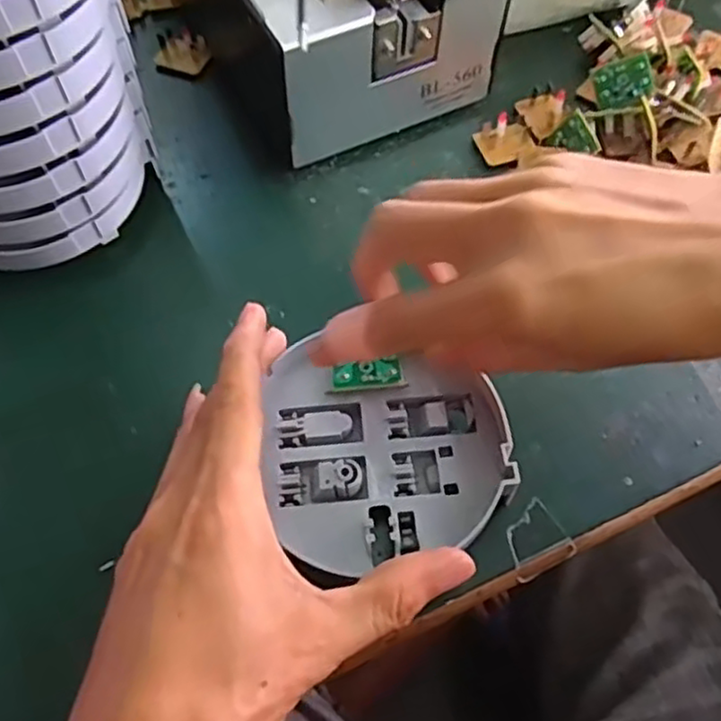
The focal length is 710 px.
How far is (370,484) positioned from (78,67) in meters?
0.206

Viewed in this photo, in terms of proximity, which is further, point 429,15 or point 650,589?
point 650,589

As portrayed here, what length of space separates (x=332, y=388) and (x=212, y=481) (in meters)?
0.084

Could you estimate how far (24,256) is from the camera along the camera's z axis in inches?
12.95

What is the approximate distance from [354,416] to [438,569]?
0.076m

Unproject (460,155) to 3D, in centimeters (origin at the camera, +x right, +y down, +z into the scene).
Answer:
(5.4, -11.2, 38.6)

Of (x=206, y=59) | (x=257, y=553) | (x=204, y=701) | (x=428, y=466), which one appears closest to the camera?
(x=204, y=701)

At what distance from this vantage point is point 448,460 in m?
0.284

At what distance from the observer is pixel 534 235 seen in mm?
213

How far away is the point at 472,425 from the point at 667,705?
0.962 ft

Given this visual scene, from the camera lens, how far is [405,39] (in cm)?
33.8

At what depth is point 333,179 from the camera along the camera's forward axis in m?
0.374

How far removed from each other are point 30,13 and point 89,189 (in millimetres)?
77

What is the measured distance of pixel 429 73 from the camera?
14.46 inches

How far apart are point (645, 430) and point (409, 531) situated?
11.5 centimetres

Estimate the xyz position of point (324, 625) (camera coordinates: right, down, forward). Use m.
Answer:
(-0.012, 0.084, 0.224)

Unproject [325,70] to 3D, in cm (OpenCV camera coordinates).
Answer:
(-1.9, -15.4, 37.5)

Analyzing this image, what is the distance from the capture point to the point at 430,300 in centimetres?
23.2

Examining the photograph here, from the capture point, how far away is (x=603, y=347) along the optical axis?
0.228m

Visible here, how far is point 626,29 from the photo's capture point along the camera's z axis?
42.3 cm

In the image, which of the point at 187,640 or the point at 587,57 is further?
the point at 587,57

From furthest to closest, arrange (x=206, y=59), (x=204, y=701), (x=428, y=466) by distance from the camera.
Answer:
(x=206, y=59) → (x=428, y=466) → (x=204, y=701)

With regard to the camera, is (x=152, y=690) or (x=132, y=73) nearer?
(x=152, y=690)
